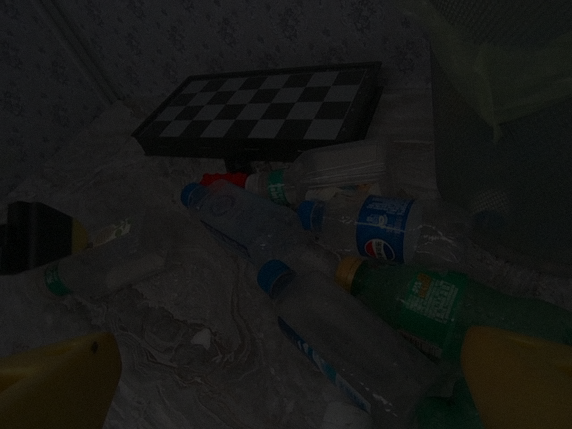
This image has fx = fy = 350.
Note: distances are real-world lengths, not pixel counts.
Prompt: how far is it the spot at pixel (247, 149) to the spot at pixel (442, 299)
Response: The real-world distance between the spot at pixel (247, 149) and the spot at pixel (442, 299) is approximately 32 centimeters.

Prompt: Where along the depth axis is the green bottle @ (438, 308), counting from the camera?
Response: Looking through the camera, the green bottle @ (438, 308) is about 23 centimeters away.

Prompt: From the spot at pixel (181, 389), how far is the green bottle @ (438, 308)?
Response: The direct distance between the spot at pixel (181, 389) and the green bottle @ (438, 308) works out to 22 centimeters.

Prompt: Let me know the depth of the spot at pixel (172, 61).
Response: The distance from the camera to the spot at pixel (172, 61) comes out to 68 centimeters.

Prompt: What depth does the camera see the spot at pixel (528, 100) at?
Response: The spot at pixel (528, 100) sits 18 centimeters from the camera.

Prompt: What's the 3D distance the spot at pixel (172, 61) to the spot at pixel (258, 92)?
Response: Taking depth into account, the spot at pixel (172, 61) and the spot at pixel (258, 92) are 26 centimeters apart.

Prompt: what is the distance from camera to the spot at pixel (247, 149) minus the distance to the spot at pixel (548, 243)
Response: Seen from the camera, the spot at pixel (247, 149) lies further off than the spot at pixel (548, 243) by about 22 centimeters.

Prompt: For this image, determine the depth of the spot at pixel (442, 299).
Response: Looking through the camera, the spot at pixel (442, 299) is about 23 centimeters away.

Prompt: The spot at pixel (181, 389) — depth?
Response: The range from the camera to the spot at pixel (181, 389) is 30 centimeters.

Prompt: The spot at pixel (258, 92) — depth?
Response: From the viewpoint of this photo, the spot at pixel (258, 92) is 53 centimeters away.

